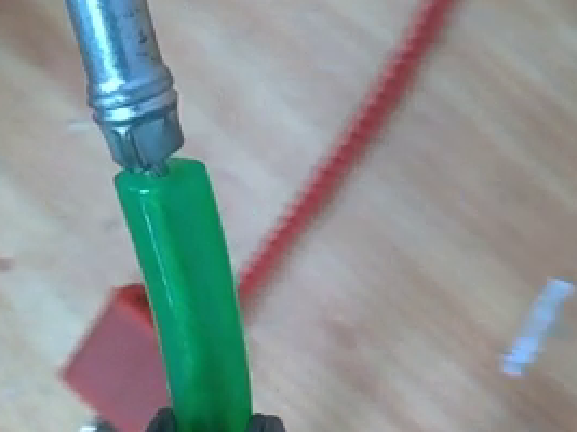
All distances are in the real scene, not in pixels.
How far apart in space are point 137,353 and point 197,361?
4.27 inches

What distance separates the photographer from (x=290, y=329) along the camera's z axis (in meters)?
0.24

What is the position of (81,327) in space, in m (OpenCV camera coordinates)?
(-0.060, 0.032, 0.263)

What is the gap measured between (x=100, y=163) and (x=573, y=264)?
0.419 ft

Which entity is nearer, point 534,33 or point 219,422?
point 219,422

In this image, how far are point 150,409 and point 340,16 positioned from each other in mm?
110

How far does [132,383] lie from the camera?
0.778 ft

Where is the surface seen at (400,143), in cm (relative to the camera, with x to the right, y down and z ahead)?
(2.7, -1.7, 23.1)

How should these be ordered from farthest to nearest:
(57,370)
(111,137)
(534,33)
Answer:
(57,370), (534,33), (111,137)

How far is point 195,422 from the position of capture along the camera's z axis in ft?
0.44

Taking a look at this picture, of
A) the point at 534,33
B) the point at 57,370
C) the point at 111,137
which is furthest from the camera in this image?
the point at 57,370

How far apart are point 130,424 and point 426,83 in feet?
0.37

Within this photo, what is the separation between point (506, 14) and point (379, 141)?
41mm

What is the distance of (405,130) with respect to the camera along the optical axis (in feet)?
0.76

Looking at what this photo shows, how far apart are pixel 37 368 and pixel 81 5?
0.17 meters

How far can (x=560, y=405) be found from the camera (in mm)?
221

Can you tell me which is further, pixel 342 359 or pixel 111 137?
pixel 342 359

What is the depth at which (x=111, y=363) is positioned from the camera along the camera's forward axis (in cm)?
23.9

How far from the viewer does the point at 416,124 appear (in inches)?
9.05

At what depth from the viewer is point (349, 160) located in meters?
0.23

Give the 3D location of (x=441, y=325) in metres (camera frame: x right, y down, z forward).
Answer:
(0.038, 0.027, 0.230)

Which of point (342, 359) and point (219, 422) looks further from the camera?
point (342, 359)

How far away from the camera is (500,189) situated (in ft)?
0.73
